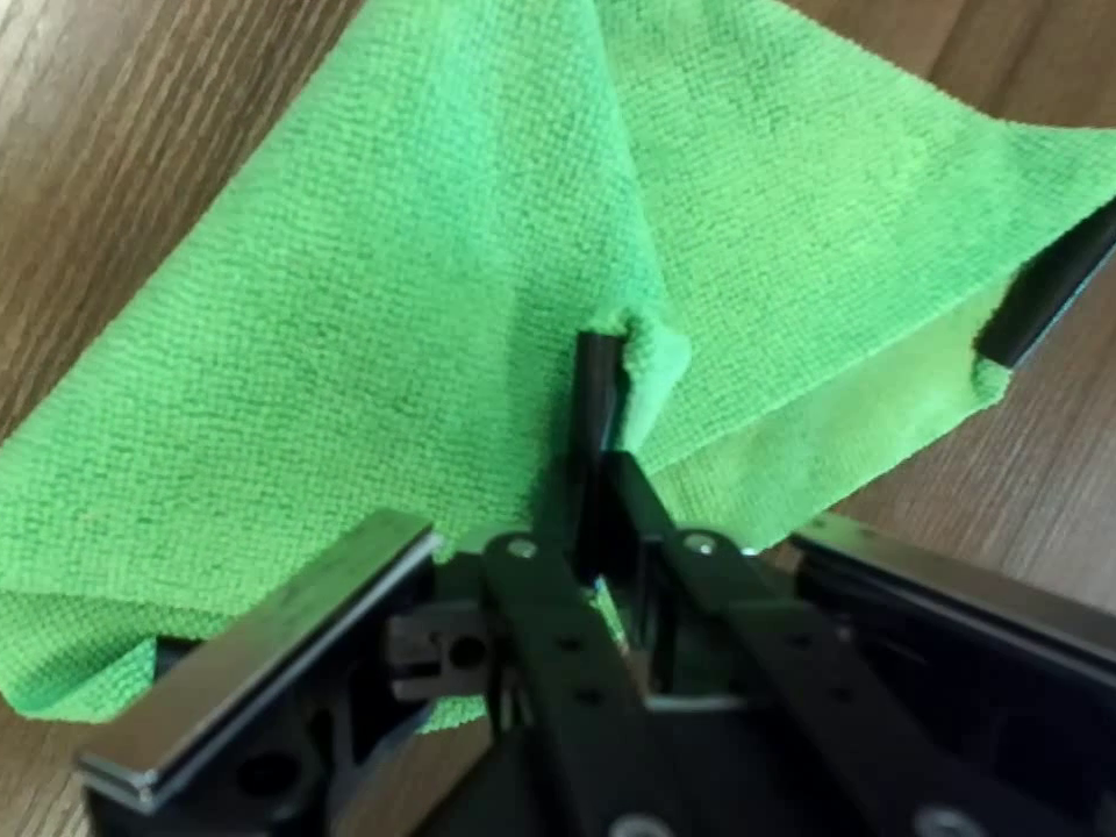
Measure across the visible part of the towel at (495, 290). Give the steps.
True size ≈ 23.8 cm
Edge pixels: (31, 413), (1108, 130)
Size in the image = √((1108 - 31)² + (413 - 130)²) = 1114 px
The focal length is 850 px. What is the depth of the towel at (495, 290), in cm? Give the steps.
Distance from the camera = focal length · true size / size in the image = 850 · 23.8 / 1114 = 18.2 cm
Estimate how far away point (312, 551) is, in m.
0.174
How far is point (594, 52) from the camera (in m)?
0.160
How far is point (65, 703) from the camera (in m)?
0.169
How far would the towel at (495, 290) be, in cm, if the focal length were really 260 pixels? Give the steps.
Distance from the camera = focal length · true size / size in the image = 260 · 23.8 / 1114 = 5.6 cm
